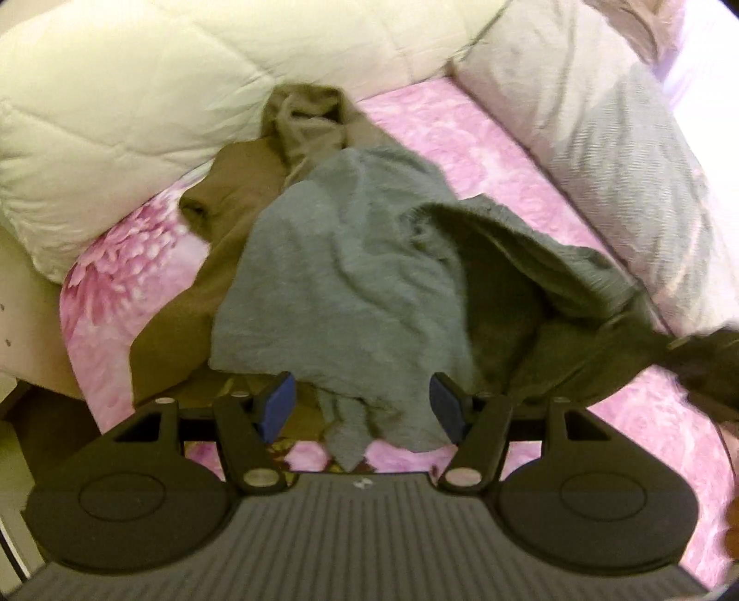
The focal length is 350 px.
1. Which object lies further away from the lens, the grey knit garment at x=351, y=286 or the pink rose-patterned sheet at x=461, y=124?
The pink rose-patterned sheet.
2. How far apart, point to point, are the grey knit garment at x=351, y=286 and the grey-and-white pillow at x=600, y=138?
Approximately 50.4 cm.
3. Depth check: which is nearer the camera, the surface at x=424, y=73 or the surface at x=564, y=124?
The surface at x=564, y=124.
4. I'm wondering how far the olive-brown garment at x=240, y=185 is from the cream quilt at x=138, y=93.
Approximately 17.3 cm.
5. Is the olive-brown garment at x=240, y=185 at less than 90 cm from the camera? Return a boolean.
True
